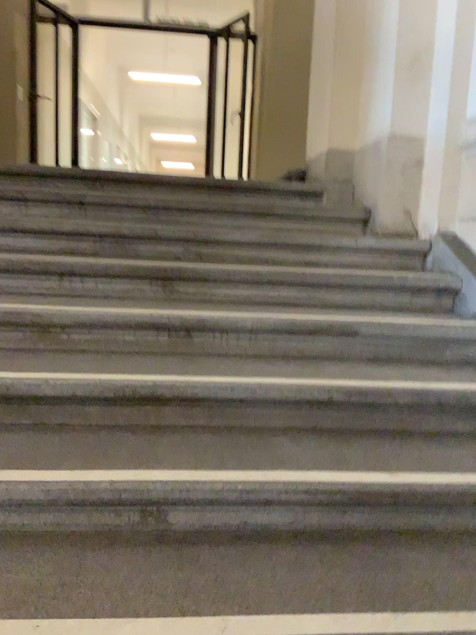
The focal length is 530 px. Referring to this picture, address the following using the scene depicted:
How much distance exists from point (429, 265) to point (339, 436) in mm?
1180

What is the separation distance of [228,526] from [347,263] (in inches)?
56.4

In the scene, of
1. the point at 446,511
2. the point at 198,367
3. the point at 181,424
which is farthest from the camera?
the point at 198,367

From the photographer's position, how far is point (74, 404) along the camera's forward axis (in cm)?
152

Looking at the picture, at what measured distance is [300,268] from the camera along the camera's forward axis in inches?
91.3

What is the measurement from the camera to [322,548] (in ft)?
4.04

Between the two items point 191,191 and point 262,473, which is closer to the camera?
point 262,473

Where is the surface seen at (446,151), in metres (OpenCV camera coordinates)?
(0.92, -0.73, 2.36)

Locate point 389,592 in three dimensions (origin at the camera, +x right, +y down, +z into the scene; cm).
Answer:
(31, 57, 109)

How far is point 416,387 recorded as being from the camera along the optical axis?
160 cm

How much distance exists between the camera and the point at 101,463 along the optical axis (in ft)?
4.24

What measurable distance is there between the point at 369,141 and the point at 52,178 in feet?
5.57

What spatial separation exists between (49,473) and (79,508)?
0.11 metres

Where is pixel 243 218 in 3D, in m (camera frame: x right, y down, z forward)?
(0.02, -0.48, 2.65)

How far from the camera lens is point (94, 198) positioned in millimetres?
2588

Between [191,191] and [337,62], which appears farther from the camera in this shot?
[337,62]

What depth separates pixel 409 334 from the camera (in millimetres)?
1947

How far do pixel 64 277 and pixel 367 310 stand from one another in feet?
3.90

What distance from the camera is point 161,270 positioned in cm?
218

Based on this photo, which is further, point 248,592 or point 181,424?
point 181,424

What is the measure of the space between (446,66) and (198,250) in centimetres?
134

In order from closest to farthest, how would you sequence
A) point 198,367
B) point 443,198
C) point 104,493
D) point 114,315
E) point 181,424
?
1. point 104,493
2. point 181,424
3. point 198,367
4. point 114,315
5. point 443,198

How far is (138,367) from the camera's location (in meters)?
1.64
